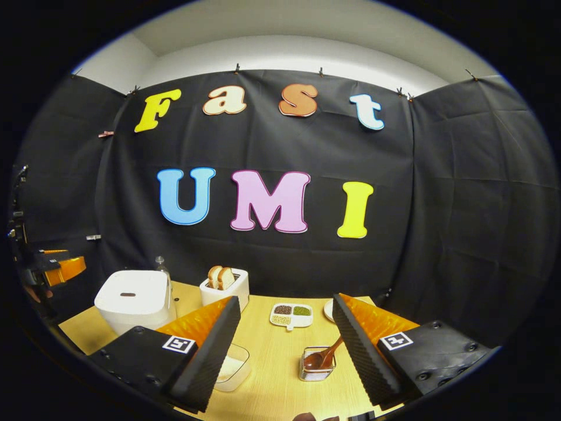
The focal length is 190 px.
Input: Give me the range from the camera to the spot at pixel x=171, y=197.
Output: 0.842 meters.
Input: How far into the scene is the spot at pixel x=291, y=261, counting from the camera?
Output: 0.855 meters.
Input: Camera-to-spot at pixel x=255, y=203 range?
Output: 0.840 meters.
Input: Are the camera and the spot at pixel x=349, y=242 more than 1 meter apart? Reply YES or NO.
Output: NO.
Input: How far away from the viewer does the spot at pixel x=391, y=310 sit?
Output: 0.823 meters.
